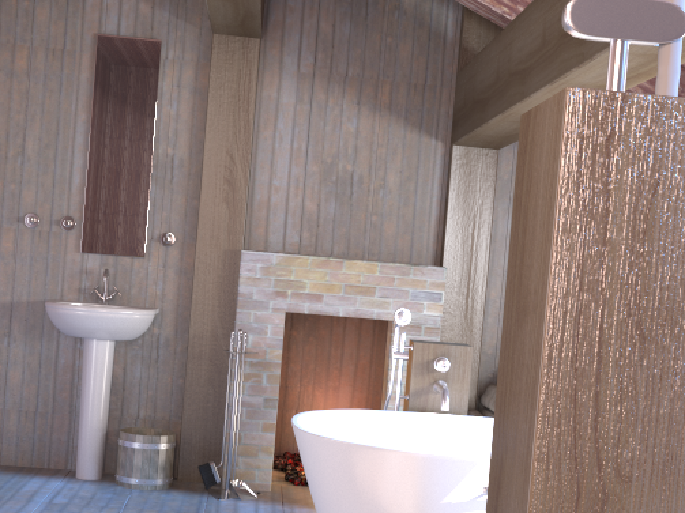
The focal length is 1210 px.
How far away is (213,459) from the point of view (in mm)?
6638

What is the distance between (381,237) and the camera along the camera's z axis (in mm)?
6793

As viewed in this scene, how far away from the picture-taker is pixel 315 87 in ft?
22.2

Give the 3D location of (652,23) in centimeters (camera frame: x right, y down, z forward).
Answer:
(41, -31, 160)

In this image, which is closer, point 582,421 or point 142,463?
point 582,421

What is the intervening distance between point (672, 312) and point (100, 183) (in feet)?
18.4

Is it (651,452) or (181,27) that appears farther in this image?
(181,27)

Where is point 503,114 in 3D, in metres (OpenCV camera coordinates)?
(0.70, -0.62, 5.32)

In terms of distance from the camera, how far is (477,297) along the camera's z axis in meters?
6.73

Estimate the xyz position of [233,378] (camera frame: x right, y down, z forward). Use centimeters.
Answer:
(-59, 67, 653)

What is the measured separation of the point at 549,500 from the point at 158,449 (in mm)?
5203

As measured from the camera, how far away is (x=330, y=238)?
6.77 m

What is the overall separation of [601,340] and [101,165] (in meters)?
5.61

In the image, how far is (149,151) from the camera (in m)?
6.68

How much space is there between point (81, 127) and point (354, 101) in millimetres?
1517

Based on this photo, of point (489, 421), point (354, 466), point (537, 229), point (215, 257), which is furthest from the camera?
point (215, 257)

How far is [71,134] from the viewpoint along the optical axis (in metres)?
6.69

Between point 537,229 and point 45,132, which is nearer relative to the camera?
point 537,229

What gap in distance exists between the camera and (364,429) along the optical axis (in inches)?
201

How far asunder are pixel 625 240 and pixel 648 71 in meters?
2.78

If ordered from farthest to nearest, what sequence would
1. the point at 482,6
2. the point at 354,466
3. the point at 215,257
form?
1. the point at 215,257
2. the point at 482,6
3. the point at 354,466

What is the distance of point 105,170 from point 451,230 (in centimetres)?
193

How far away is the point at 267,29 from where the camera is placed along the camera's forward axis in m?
6.75
